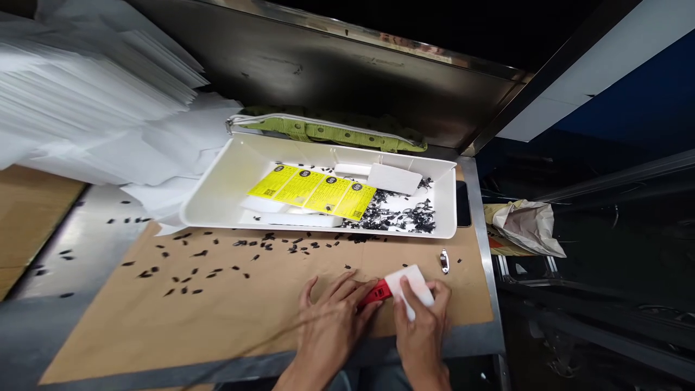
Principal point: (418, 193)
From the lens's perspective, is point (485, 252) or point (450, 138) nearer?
point (485, 252)

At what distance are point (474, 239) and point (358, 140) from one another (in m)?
0.34

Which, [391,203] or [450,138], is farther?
[450,138]

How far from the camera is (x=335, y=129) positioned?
276 mm

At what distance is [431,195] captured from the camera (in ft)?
1.31

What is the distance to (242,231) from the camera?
0.992 ft

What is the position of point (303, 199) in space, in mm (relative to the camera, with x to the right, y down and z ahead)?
(-204, 13, 313)

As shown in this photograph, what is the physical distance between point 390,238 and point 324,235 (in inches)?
4.70

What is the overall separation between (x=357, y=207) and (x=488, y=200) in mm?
1041

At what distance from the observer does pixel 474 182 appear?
450 millimetres

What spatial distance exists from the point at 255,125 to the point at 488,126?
0.42 meters

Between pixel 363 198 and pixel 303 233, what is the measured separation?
133 millimetres

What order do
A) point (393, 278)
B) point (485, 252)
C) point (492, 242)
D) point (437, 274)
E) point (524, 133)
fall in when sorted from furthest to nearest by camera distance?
point (492, 242) > point (524, 133) > point (485, 252) > point (437, 274) > point (393, 278)

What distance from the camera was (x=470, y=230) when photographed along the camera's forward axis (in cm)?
39.0

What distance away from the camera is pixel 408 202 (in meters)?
0.38

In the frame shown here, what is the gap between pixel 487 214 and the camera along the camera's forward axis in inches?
26.37

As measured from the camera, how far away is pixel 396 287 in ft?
0.92

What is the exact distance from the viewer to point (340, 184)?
0.34 meters

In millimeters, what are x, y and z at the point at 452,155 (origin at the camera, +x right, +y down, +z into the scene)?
(95, -140, 491)

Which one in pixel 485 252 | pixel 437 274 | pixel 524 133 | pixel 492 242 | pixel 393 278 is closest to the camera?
pixel 393 278

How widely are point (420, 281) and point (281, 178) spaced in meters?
0.34

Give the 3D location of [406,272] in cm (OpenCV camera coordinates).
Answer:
(-2.0, 17.2, 29.5)

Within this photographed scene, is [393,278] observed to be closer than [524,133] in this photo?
Yes
